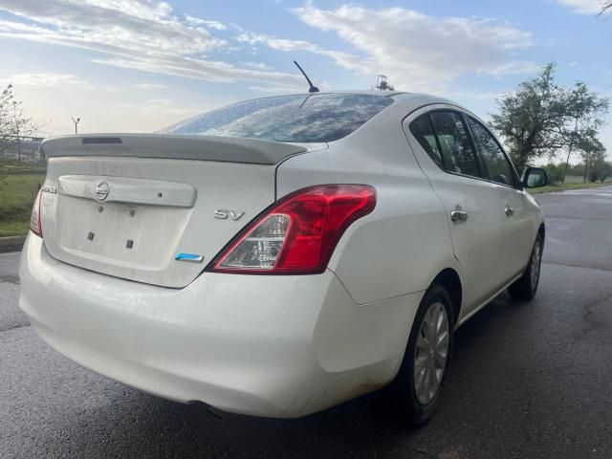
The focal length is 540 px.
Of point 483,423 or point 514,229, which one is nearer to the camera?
point 483,423

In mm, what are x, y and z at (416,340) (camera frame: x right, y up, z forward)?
(499, -503, 2457)

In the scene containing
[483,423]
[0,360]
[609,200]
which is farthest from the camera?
[609,200]

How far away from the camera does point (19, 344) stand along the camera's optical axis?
3.68 meters

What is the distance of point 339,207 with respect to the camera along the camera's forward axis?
6.63 ft

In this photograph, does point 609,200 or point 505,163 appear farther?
point 609,200

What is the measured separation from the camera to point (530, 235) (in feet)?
15.1

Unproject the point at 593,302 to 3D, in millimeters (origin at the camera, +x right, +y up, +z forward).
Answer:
(2745, -699, 5195)

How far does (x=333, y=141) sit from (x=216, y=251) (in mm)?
786

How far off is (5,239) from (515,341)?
7269mm

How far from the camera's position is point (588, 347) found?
3865 millimetres

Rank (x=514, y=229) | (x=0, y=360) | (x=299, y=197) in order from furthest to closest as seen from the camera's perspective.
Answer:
(x=514, y=229), (x=0, y=360), (x=299, y=197)

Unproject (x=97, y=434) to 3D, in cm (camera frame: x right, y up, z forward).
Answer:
(-98, -96, 254)

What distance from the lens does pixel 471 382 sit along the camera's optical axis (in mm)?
3184

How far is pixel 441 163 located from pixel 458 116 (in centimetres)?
71

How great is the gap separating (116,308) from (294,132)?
116 centimetres

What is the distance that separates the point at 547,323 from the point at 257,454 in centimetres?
299

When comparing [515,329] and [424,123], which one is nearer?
[424,123]

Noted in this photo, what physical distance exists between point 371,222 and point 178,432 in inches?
54.2

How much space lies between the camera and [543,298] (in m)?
5.27

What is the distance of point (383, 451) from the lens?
7.94 ft

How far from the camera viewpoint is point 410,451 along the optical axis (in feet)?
7.96

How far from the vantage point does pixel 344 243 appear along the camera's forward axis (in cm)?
199
